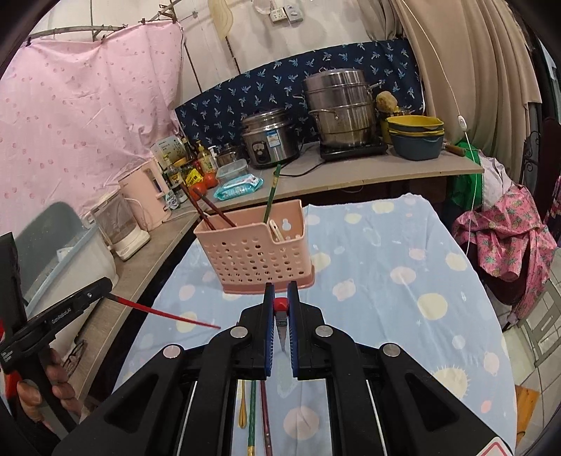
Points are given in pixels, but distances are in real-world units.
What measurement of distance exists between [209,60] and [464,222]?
5.264 ft

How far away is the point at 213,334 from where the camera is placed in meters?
0.346

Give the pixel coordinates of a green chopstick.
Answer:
(271,196)

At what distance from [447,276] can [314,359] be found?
363mm

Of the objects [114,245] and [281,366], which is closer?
[281,366]

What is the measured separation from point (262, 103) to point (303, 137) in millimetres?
307

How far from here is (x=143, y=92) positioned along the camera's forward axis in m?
0.799

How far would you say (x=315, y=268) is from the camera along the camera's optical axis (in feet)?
1.369

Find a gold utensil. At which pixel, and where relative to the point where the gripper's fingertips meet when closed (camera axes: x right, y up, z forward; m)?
(242, 407), offset (-0.056, -0.200, 0.098)

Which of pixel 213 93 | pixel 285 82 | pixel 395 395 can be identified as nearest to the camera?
pixel 395 395

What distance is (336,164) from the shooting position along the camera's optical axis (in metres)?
0.791

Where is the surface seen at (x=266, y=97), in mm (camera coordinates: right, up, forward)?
(-83, 751, 1009)

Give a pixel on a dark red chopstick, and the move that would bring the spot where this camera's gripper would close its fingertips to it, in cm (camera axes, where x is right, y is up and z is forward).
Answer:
(267,421), offset (-2.1, -20.4, 7.5)

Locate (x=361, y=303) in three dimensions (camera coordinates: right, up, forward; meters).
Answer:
(0.127, -0.108, 0.320)

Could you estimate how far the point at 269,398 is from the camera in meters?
0.234

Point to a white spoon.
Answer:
[275,229]

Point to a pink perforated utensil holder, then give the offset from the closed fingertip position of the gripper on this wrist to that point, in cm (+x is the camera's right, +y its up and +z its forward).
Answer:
(252,253), offset (-4.8, 0.8, 22.1)

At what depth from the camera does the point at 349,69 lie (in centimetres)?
60.2

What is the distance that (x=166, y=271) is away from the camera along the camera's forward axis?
0.551m

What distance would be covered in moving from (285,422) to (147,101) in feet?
4.528

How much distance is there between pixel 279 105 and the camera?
1033mm

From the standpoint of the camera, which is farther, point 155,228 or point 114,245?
point 155,228
